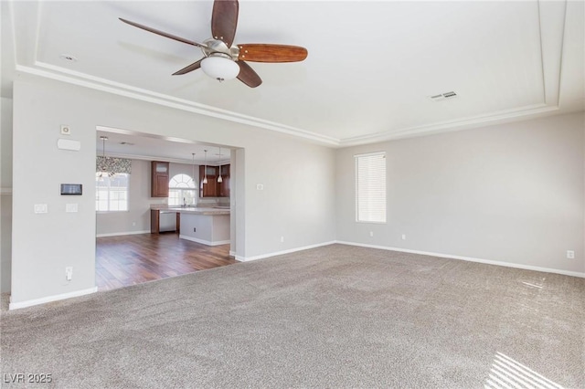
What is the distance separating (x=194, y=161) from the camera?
10258 millimetres

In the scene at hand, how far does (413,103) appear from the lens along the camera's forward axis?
415 centimetres

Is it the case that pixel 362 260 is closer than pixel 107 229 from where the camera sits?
Yes

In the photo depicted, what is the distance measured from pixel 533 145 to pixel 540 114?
20.7 inches

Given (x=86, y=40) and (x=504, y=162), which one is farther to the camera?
(x=504, y=162)

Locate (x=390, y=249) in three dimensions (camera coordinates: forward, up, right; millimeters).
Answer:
(6305, -1270, 2256)

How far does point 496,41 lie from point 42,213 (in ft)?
16.9

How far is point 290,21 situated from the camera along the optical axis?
2.22 metres

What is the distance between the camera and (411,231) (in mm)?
6023

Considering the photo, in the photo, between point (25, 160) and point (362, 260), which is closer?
point (25, 160)

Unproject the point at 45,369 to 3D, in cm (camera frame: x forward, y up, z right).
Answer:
(201, -128, -181)

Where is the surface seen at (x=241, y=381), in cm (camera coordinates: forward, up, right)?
(188, -128, -35)

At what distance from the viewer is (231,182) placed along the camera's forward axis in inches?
231

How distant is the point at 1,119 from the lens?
11.5ft

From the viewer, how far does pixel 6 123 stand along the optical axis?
11.6 feet

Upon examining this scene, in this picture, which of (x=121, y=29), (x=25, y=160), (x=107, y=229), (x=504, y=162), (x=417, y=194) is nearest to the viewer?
(x=121, y=29)

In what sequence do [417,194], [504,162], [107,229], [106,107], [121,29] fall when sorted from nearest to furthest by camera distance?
[121,29] < [106,107] < [504,162] < [417,194] < [107,229]

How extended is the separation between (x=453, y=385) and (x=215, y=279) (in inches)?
127

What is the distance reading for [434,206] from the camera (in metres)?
5.70

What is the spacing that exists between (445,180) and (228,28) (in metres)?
5.13

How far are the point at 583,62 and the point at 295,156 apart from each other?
15.1ft

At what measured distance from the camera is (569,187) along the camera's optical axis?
170 inches

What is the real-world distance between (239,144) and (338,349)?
3.98 m
